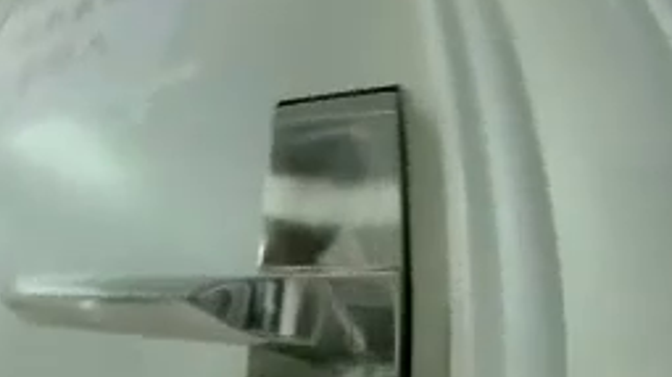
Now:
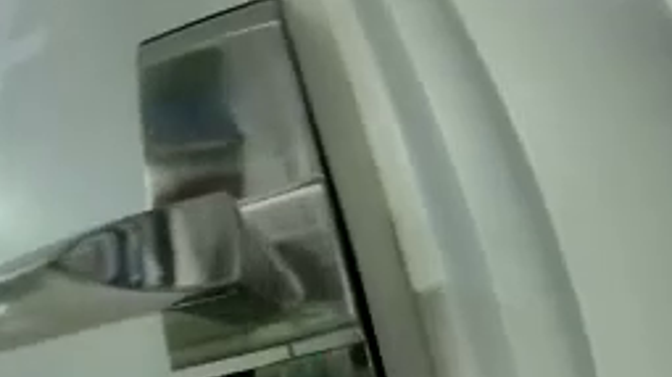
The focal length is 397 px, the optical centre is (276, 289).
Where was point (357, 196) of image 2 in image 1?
[425, 283]
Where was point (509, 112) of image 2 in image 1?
[560, 253]
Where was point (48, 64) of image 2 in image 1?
[195, 95]
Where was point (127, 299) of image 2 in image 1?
[229, 332]
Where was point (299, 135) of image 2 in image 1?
[392, 222]
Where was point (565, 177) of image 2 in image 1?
[588, 318]
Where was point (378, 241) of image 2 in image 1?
[432, 324]
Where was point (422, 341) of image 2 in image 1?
out of view
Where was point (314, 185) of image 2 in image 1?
[394, 271]
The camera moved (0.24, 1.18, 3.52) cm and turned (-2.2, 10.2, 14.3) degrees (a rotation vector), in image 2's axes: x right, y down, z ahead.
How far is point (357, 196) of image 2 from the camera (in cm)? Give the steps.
Match in image 1: (425, 283)
Lens distortion: small
With the camera's turn undone = (425, 283) rotated by (2.2, -10.2, -14.3) degrees = (342, 242)
Disparity in y = 242 − 196 = 46 px
Pixels from centre = 242 − 289 = -47 px
Depth = (focal length × move down − pixels from centre × move ahead) / disparity = (397 × 1.18 − (-47) × 3.52) / 46 = (468.46 − (-165.44)) / 46 = 633.9 / 46 = 13.8 cm
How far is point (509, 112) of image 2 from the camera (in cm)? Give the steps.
Match in image 1: (560, 253)
Lens distortion: too large to triangulate
Estimated depth ≈ 9.7 cm
